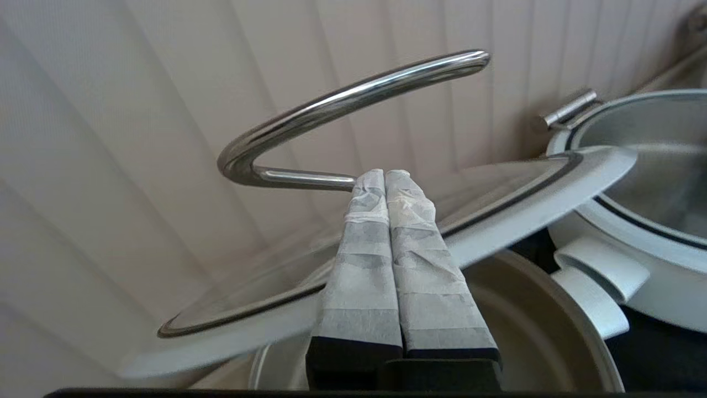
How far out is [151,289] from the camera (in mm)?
402

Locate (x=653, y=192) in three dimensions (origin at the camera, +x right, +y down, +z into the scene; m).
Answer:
(0.426, -0.015, 0.509)

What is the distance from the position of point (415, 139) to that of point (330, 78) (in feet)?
0.502

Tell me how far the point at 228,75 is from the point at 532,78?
437 mm

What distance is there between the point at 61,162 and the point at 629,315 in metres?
0.598

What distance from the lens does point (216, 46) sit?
1.049 feet

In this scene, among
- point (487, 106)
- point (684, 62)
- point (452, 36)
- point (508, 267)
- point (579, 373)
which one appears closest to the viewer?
point (579, 373)

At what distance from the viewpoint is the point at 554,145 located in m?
0.476

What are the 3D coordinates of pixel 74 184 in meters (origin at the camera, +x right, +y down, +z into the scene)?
(-0.250, -0.016, 0.317)

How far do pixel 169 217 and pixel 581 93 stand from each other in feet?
1.895

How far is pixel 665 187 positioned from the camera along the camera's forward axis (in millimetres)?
506

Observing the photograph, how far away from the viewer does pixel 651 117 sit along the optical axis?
513 millimetres

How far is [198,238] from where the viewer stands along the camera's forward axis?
0.402m

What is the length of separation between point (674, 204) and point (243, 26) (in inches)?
23.03

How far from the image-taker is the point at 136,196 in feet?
1.140

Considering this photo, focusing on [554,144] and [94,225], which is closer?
[94,225]

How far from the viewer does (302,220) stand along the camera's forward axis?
45.9 cm

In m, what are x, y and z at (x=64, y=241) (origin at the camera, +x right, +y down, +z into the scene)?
(-0.273, 0.036, 0.334)

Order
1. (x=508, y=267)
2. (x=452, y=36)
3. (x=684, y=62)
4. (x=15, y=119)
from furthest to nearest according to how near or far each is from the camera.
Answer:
(x=684, y=62), (x=452, y=36), (x=508, y=267), (x=15, y=119)

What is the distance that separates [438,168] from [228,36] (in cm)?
32.9

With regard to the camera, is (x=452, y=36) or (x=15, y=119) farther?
(x=452, y=36)

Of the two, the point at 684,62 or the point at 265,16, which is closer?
the point at 265,16

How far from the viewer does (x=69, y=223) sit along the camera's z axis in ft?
1.080
